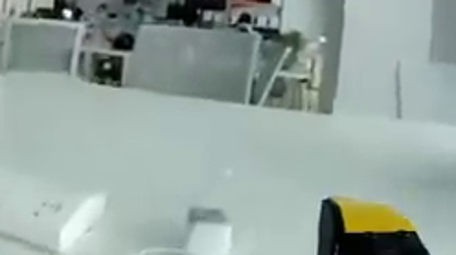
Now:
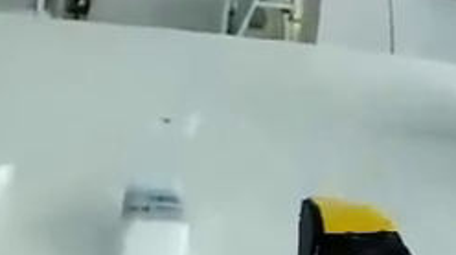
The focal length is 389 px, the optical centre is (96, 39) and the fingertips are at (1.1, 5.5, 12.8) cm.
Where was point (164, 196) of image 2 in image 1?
[214, 211]
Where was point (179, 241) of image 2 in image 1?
[225, 236]
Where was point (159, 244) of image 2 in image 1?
[212, 239]
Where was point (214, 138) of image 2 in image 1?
[249, 182]
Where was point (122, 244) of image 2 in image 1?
[188, 242]
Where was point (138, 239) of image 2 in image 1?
[198, 237]
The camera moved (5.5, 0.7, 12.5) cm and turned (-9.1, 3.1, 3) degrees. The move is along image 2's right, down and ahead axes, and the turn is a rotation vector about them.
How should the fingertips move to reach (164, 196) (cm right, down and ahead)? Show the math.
In image 1: (214, 211)
Lens distortion: too large to triangulate
Depth by eye ≈ 19.8 cm
Right of the camera ≈ 3.7 cm
Down from the camera ≈ 8.7 cm
Offset = (right, down, depth) - fingertips = (3.7, 8.7, 19.8) - (1.1, 5.5, 12.8) = (2.6, 3.2, 7.0) cm
Would the fingertips close on that exact spot? no
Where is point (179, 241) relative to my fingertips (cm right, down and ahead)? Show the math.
In image 1: (225, 236)
Lens distortion: too large to triangulate
Depth by eye ≈ 17.4 cm
Right of the camera ≈ 4.2 cm
Down from the camera ≈ 10.2 cm
Offset = (right, down, depth) - fingertips = (4.2, 10.2, 17.4) - (1.1, 5.5, 12.8) = (3.1, 4.7, 4.6) cm
Would the fingertips close on that exact spot? no
